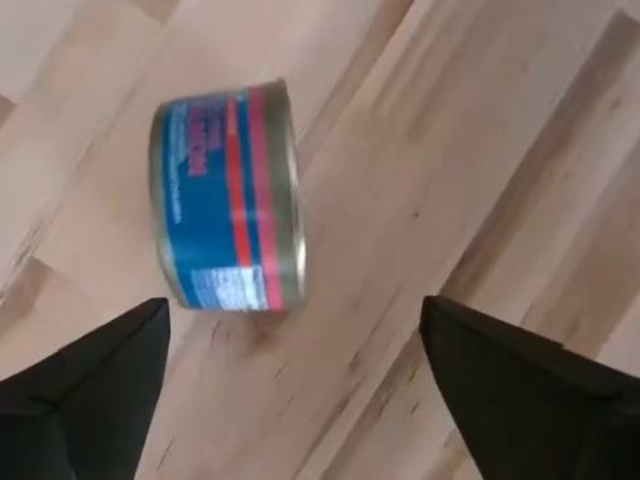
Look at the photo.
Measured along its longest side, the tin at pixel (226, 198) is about 7.0 cm.
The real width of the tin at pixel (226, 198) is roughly 4.3 cm.
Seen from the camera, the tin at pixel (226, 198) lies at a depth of 12.4 cm.
